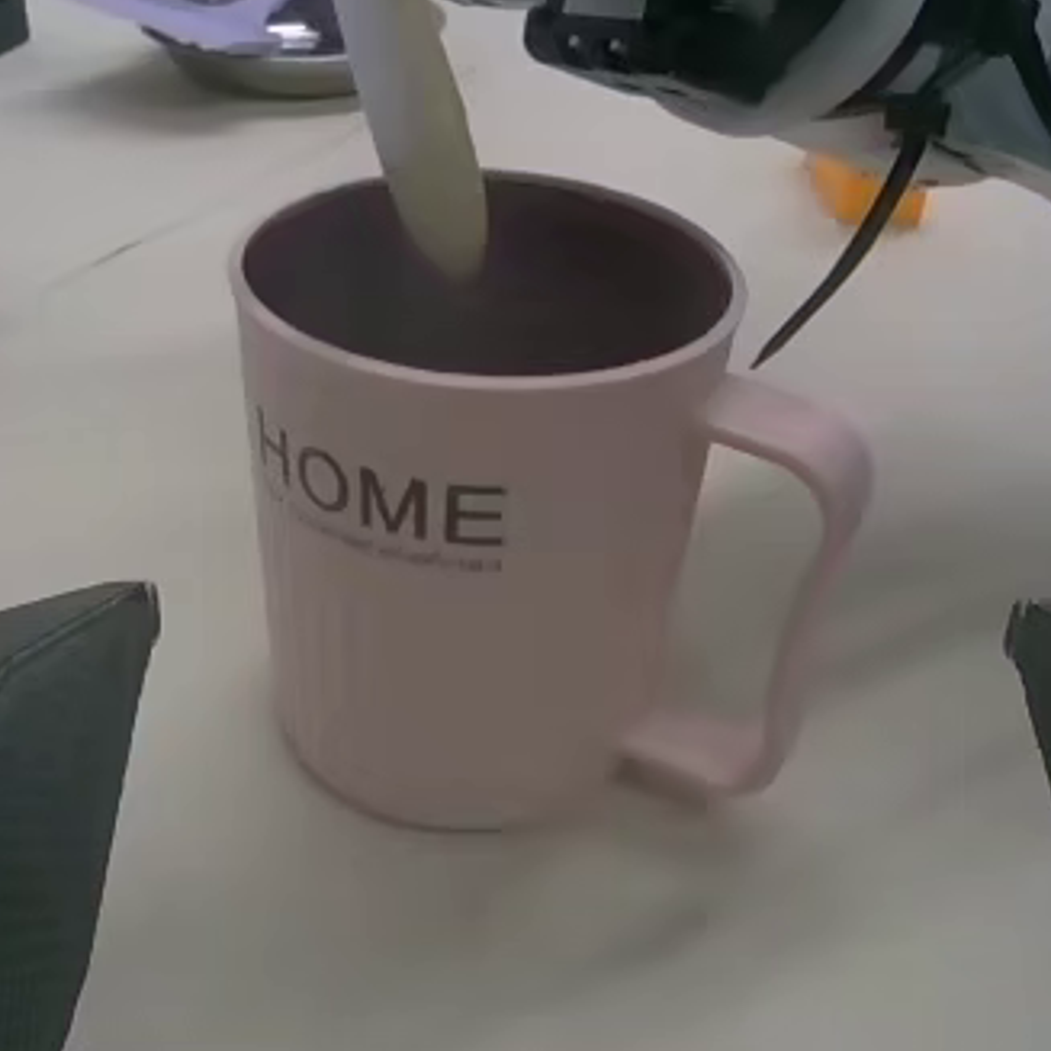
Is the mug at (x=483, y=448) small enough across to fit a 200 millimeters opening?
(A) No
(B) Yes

B

